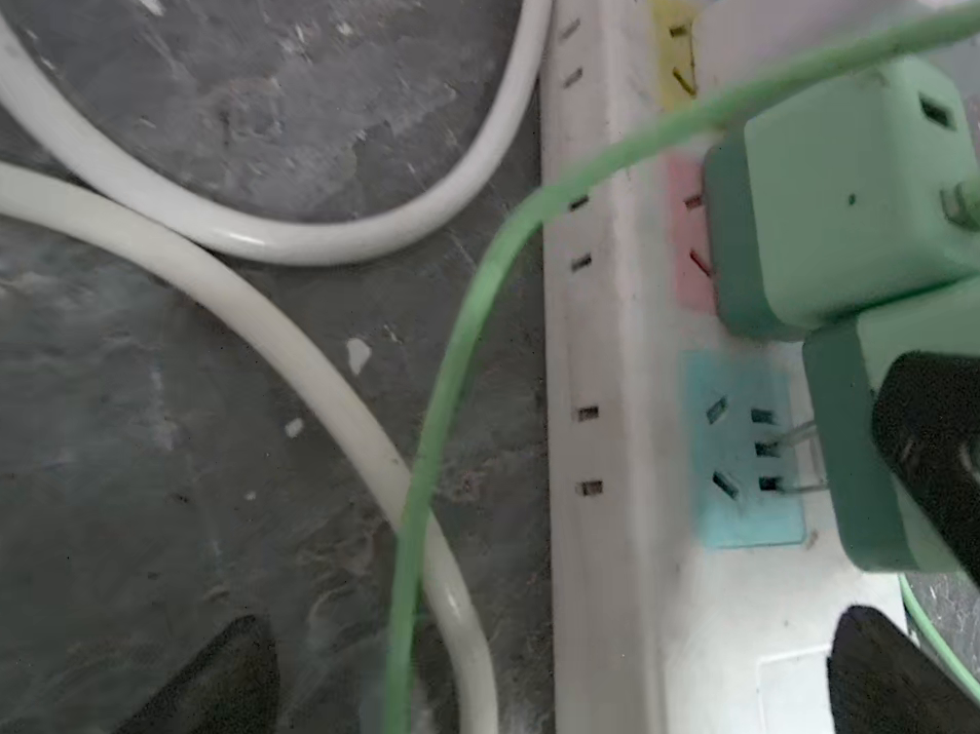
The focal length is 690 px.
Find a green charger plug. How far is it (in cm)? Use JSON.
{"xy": [829, 179], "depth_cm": 12.3}
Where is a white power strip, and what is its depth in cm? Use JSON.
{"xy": [692, 627], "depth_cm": 11.8}
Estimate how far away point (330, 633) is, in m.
0.111
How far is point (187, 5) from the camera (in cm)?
12.6
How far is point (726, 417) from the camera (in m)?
0.136
